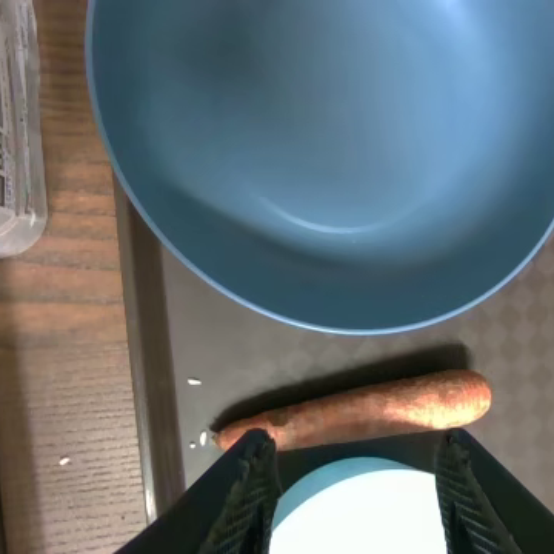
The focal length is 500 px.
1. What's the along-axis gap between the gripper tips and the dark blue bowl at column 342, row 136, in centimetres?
17.4cm.
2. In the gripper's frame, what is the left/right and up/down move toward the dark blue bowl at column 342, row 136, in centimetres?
Left: 0.4cm, then up: 2.8cm.
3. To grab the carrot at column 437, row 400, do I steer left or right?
Right.
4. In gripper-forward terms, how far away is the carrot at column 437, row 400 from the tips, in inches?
4.3in.
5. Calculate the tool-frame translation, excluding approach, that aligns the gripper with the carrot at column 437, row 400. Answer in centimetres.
Right: 4.0cm, then down: 7.9cm.
